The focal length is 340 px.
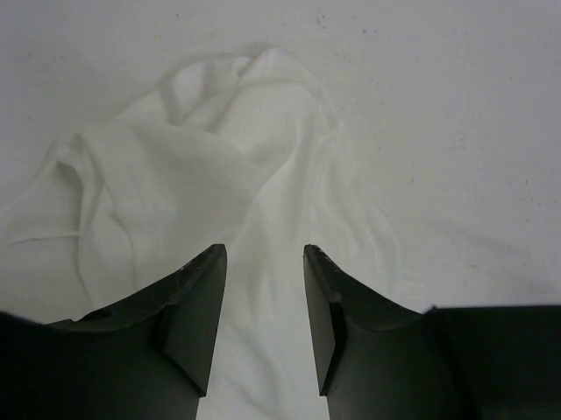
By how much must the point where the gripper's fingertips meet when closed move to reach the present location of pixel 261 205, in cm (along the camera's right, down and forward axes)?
(-0.4, -2.3, 8.0)

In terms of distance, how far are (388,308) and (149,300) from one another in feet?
0.192

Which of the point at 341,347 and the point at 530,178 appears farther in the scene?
the point at 530,178

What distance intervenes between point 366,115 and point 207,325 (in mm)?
216

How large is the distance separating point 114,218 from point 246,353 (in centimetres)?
11.6

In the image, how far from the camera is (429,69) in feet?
1.012

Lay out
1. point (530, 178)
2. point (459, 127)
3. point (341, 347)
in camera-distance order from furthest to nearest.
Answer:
point (530, 178) → point (459, 127) → point (341, 347)

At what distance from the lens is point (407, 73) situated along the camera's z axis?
0.296 meters

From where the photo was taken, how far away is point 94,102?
0.193 m

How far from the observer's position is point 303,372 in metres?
0.232

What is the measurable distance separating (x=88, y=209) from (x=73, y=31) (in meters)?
0.101

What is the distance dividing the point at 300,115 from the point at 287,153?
0.102 ft

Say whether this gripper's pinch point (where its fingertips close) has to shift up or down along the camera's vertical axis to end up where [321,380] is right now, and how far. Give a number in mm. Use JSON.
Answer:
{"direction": "down", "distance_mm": 38}

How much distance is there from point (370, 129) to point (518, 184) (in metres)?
0.194

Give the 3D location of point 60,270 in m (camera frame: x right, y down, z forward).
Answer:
(-0.113, 0.030, 0.179)

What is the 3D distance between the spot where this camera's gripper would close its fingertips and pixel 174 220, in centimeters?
8.0

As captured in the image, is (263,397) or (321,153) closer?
(263,397)

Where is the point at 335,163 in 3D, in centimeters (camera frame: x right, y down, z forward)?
(4.6, -3.9, 25.7)

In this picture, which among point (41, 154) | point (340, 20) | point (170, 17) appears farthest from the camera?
point (340, 20)

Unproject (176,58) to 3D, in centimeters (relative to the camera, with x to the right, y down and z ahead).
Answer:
(-6.1, -9.9, 21.4)

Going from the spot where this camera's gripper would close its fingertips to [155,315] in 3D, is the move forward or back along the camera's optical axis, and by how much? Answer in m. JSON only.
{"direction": "back", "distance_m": 0.075}

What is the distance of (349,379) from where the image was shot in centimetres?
7.0

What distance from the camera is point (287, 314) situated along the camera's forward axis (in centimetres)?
23.1

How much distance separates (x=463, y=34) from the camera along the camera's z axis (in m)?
0.332

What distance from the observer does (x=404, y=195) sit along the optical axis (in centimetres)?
28.3

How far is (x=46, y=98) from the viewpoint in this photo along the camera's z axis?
18.3 centimetres

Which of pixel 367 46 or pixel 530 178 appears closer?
pixel 367 46
